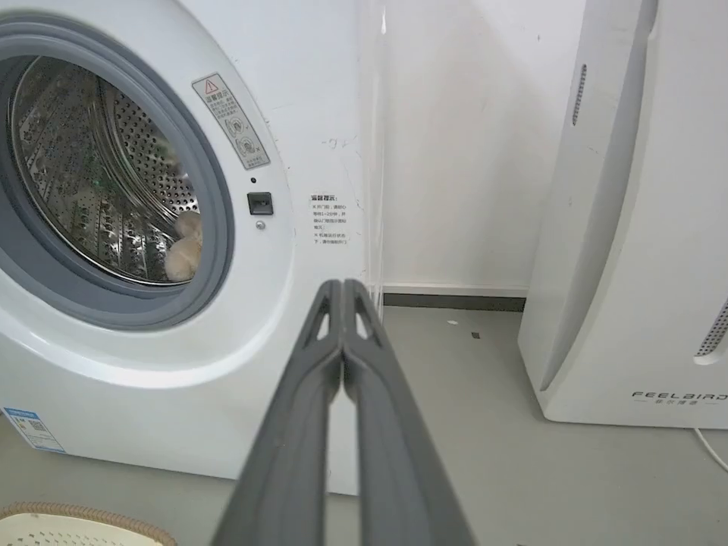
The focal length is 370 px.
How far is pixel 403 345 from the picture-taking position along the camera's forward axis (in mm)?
874

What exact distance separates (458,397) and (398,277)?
1.070 feet

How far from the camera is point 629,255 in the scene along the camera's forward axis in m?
0.488

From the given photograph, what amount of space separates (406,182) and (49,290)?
2.182 ft

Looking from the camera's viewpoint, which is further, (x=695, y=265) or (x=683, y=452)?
(x=683, y=452)

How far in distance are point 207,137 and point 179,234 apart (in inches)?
16.36

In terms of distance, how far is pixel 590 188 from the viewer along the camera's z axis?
20.10 inches

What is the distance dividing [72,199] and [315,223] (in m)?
0.439

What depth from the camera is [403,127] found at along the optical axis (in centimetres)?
77.1

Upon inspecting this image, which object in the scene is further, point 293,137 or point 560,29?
point 560,29

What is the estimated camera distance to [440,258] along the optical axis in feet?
3.004

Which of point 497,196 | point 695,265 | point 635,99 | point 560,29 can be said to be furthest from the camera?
point 497,196

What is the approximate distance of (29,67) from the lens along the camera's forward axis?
0.364m

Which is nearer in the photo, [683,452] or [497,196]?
[683,452]

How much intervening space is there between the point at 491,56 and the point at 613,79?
0.307 meters

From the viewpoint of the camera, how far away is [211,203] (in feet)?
1.131

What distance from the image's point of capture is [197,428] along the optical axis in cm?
50.5

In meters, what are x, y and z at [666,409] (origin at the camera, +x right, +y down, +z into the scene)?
(0.499, 0.226, 0.634)

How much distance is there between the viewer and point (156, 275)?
1.843 feet

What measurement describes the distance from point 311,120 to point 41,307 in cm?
44.3

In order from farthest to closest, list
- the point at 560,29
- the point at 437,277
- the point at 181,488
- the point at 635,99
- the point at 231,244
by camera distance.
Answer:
the point at 437,277
the point at 560,29
the point at 181,488
the point at 635,99
the point at 231,244

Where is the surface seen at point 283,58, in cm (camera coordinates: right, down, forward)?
(-5.9, -15.6, 26.5)

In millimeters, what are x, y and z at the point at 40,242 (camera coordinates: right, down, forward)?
(-436, -41, 463)
